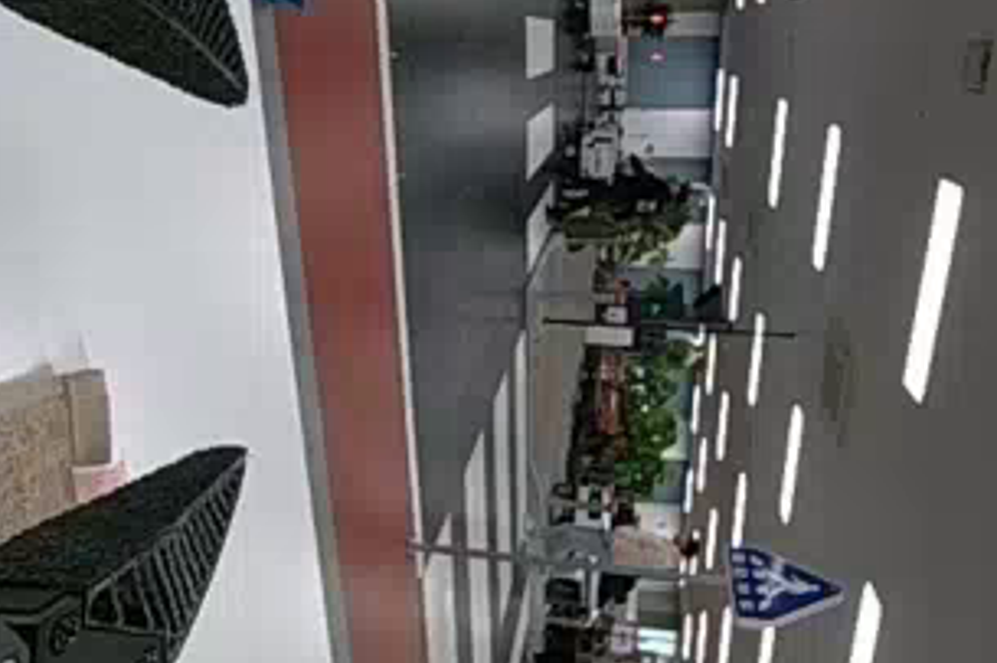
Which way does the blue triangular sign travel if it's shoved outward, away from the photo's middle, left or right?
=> right
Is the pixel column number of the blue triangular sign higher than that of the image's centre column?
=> yes
